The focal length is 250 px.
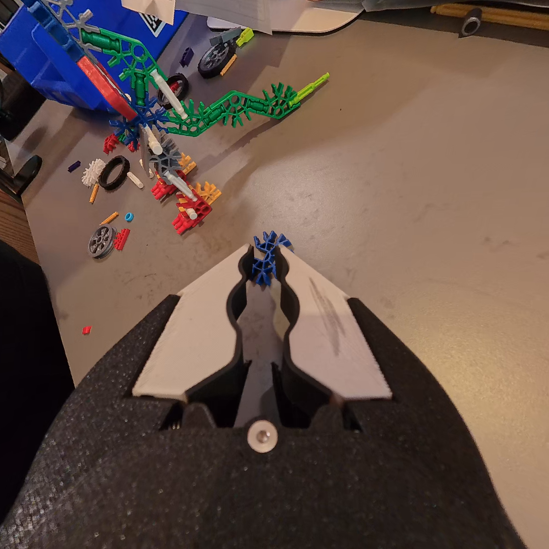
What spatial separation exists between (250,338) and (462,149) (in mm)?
166

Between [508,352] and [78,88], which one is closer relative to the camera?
[508,352]

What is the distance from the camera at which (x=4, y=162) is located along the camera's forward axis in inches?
142.85

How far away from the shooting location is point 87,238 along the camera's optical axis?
278 millimetres

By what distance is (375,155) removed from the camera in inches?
6.64

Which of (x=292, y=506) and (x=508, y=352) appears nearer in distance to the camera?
(x=292, y=506)

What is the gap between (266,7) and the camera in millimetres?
201

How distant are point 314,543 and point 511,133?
195 mm

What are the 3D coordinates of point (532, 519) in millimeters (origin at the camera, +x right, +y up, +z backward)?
(92, -89, -95)

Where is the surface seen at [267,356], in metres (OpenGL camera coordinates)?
(-0.005, -0.050, -0.153)

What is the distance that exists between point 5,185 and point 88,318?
0.416 m

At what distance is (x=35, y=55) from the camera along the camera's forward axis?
401mm

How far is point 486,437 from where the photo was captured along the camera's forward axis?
0.106m

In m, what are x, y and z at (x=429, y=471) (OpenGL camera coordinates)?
(0.030, -0.039, -0.051)

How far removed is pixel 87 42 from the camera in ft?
0.429

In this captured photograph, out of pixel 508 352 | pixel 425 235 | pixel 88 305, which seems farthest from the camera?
pixel 88 305

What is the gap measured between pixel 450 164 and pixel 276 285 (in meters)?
0.122

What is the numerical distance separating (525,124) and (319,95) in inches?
5.30

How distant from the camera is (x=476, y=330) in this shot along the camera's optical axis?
119 millimetres

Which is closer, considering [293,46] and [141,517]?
[141,517]

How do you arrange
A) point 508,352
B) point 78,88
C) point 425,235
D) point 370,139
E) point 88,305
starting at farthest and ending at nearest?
point 78,88 > point 88,305 > point 370,139 > point 425,235 > point 508,352

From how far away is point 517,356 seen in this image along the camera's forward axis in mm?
111

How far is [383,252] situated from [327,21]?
0.224m
